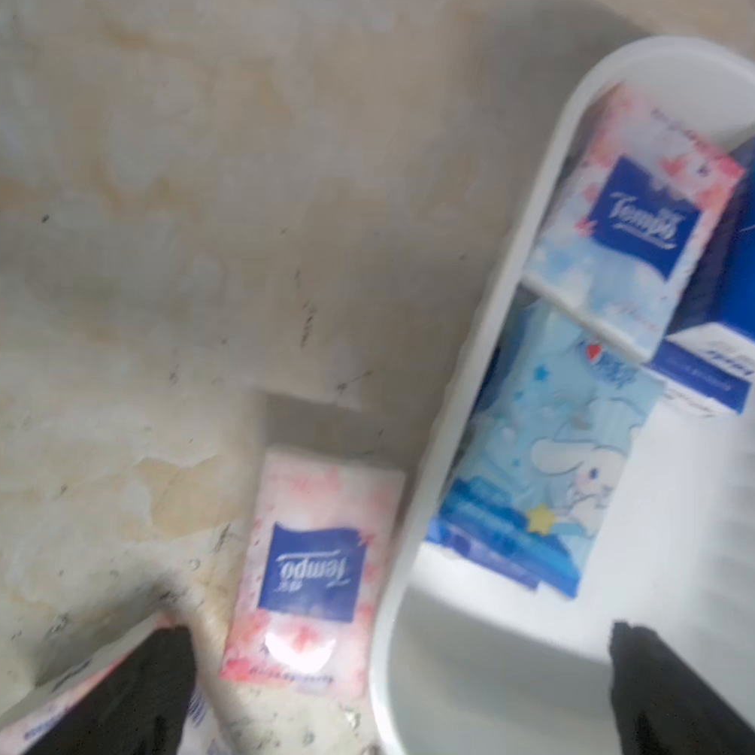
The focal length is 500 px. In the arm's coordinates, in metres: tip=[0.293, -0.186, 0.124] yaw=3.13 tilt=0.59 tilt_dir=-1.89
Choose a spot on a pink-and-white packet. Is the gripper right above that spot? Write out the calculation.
Pink-and-white packet: at (316, 565)
Where the gripper would land: (366, 542)
Gap right in the picture ~ -0.017 m
Gap up in the picture ~ -0.006 m
Picture right, in the arm's axes = (cos(yaw), sin(yaw)) = (cos(3.13), sin(3.13)) = (-1.000, 0.012)
Picture up, in the arm's axes = (-sin(yaw), cos(yaw)) = (-0.012, -1.000)
Move = gap right * picture right + gap up * picture up = -0.017 * (-1.000, 0.012) + (-0.006) * (-0.012, -1.000) = (0.017, 0.006) m
Goal = tip + move = (0.293, -0.186) + (0.017, 0.006) = (0.310, -0.180) m
Length of the move = sqrt(0.017**2 + 0.006**2) = 0.018 m
Lined up (within 0.02 m)? 0.018 < 0.02, so yes
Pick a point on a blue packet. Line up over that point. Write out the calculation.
Blue packet: at (566, 399)
Where the gripper would land: (366, 542)
Gap right in the picture ~ 0.057 m
Gap up in the picture ~ 0.047 m
Picture right, in the arm's axes = (cos(yaw), sin(yaw)) = (cos(3.13), sin(3.13)) = (-1.000, 0.012)
Picture up, in the arm's axes = (-sin(yaw), cos(yaw)) = (-0.012, -1.000)
Move = gap right * picture right + gap up * picture up = 0.057 * (-1.000, 0.012) + 0.047 * (-0.012, -1.000) = (-0.058, -0.046) m
Goal = tip + move = (0.293, -0.186) + (-0.058, -0.046) = (0.235, -0.232) m
Length of the move = sqrt((-0.058)**2 + (-0.046)**2) = 0.074 m
Already lined up (within 0.02 m)? 0.074 >= 0.02, so no
